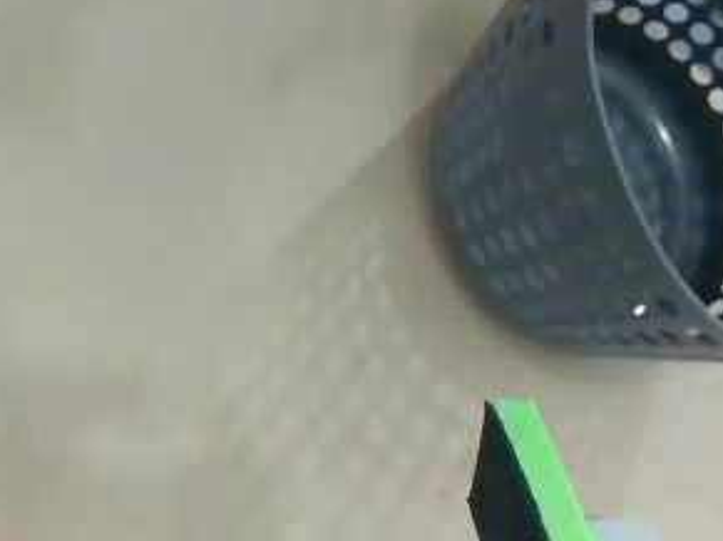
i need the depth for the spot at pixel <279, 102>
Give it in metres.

0.479 metres

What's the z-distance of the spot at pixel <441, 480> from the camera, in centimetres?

47.5 centimetres

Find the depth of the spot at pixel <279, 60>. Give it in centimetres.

48.3 centimetres

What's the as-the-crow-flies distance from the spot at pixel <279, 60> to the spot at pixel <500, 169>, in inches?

6.1 inches

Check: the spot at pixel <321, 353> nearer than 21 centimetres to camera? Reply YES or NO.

NO

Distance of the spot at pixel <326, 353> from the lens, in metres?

0.465 metres

